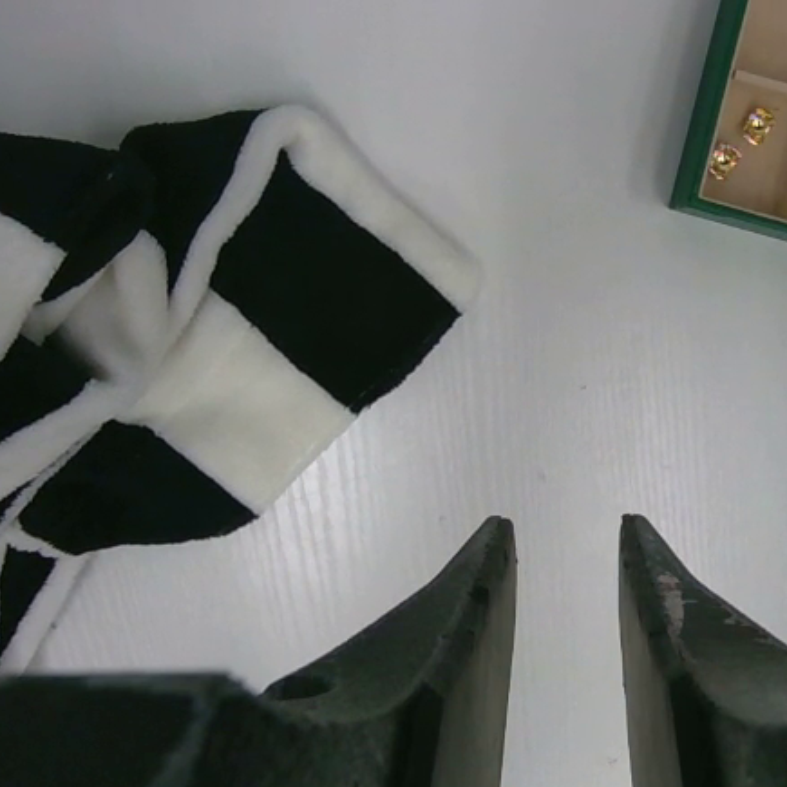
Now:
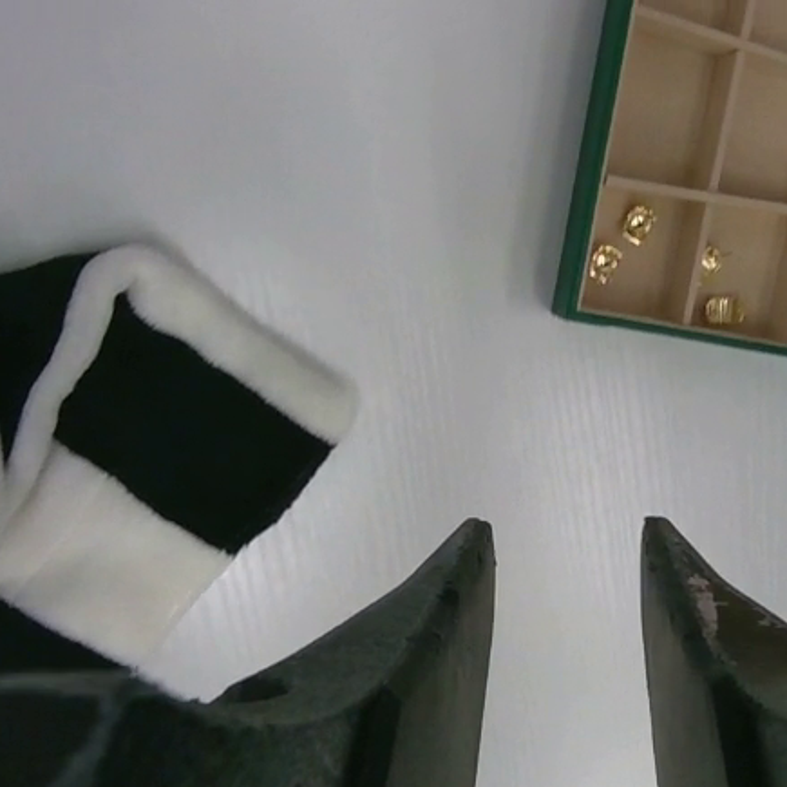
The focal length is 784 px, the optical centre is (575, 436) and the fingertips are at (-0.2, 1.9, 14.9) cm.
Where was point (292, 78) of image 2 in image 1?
out of view
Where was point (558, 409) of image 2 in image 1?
[667, 301]
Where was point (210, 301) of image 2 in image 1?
[360, 165]
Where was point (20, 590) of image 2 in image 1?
[165, 424]
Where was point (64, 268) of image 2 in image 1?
[237, 120]
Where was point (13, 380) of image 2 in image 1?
[182, 221]
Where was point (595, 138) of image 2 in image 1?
[726, 31]
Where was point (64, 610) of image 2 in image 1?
[201, 446]
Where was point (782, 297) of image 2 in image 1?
out of view
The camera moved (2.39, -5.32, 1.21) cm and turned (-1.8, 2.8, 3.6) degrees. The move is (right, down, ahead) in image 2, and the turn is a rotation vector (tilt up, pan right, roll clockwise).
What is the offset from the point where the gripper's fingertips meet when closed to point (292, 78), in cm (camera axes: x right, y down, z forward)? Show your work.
In image 1: out of view, so can't triangulate
Depth: about 24.7 cm
Right of the camera = (x - centre x) * depth / focal length = (292 - 575) * 24.7 / 784 = -8.9 cm
Down from the camera = (y - centre y) * depth / focal length = (78 - 436) * 24.7 / 784 = -11.3 cm
Offset = (right, down, depth) - fingertips = (-8.9, -11.3, 24.7) - (-0.2, 1.9, 14.9) = (-8.7, -13.2, 9.8) cm
Between the fingers? no
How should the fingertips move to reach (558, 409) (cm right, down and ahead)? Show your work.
In image 1: (667, 301)
Lens distortion: small
Corrected for the turn = (667, 301) rotated by (1.8, -2.8, -3.6) degrees = (619, 272)
Parallax in y = 272 - 409 = -137 px
Pixels from centre = 272 - 436 = -164 px
Depth = (focal length * move down - pixels from centre * move ahead) / parallax = (784 * (-5.32) - (-164) * 1.21) / (-137) = (-4170.88 - (-198.44)) / (-137) = -3972.44 / (-137) = 29.0 cm
Right of the camera = (x - centre x) * depth / focal length = (558 - 575) * 29.0 / 784 = -0.6 cm
Down from the camera = (y - centre y) * depth / focal length = (409 - 436) * 29.0 / 784 = -1.0 cm
Offset = (right, down, depth) - fingertips = (-0.6, -1.0, 29.0) - (-0.2, 1.9, 14.9) = (-0.4, -2.9, 14.1) cm
Between the fingers? no
